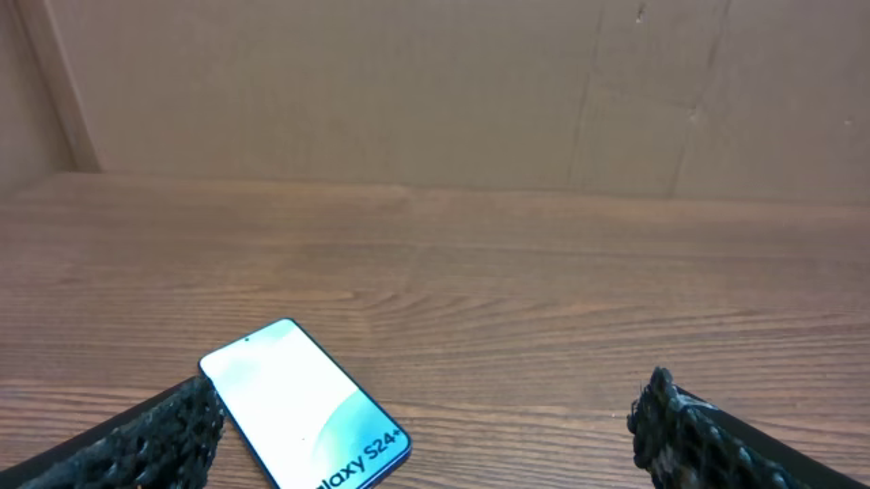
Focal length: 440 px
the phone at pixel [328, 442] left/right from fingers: Left by 2.5 inches
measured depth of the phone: 10.3 inches
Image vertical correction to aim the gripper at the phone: Down
